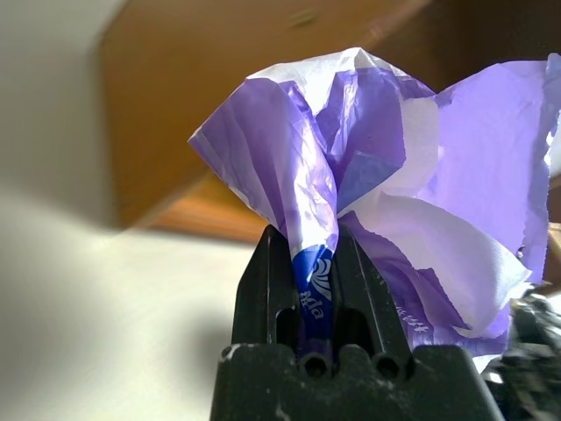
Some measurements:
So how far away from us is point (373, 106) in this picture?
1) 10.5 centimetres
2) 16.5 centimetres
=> 1
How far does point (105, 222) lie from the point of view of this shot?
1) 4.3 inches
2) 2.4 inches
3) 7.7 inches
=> 3
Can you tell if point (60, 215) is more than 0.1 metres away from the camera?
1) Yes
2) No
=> 1
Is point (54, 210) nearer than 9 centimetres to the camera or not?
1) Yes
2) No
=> 2
